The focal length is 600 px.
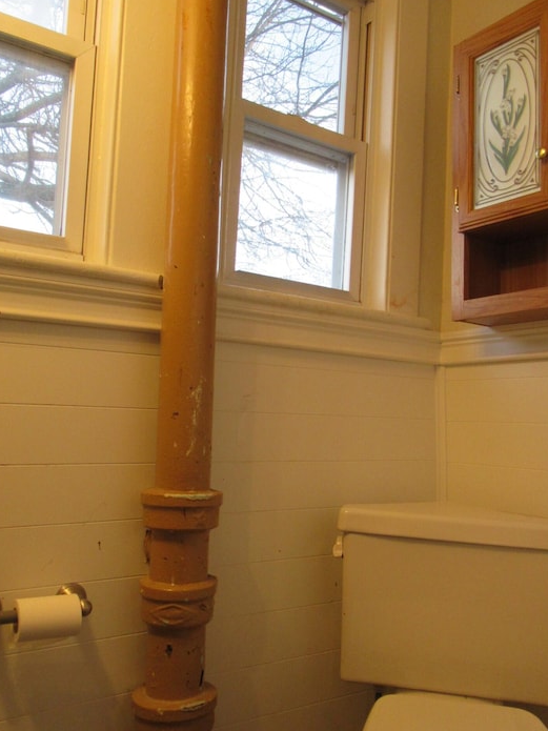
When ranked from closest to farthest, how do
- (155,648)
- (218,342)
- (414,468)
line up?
(155,648), (218,342), (414,468)

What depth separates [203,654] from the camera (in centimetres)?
120

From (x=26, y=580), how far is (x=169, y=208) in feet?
2.57

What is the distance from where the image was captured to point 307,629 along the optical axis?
147 centimetres

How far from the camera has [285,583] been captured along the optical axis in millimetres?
1448

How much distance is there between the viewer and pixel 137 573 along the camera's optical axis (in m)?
1.26

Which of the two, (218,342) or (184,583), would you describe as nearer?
(184,583)

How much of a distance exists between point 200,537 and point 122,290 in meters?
0.53

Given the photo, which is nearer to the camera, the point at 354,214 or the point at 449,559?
the point at 449,559

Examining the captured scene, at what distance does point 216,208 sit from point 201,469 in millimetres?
541

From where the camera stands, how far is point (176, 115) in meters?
1.26

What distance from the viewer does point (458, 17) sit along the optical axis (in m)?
1.86

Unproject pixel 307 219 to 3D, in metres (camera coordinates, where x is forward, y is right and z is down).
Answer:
(1.68, 0.09, -0.41)

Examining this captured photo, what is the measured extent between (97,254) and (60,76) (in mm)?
409

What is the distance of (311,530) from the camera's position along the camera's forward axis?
1500mm

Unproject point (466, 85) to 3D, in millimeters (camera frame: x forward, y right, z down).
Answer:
(1556, 495, -719)

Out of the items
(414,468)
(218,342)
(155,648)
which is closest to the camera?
(155,648)

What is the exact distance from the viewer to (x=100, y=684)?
120 cm

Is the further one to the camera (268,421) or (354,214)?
(354,214)

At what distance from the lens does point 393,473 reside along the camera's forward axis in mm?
1663

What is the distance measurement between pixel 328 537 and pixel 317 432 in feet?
0.88

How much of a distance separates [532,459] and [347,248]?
76 cm

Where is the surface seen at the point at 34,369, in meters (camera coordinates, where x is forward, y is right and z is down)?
(1.17, -0.47, 0.01)
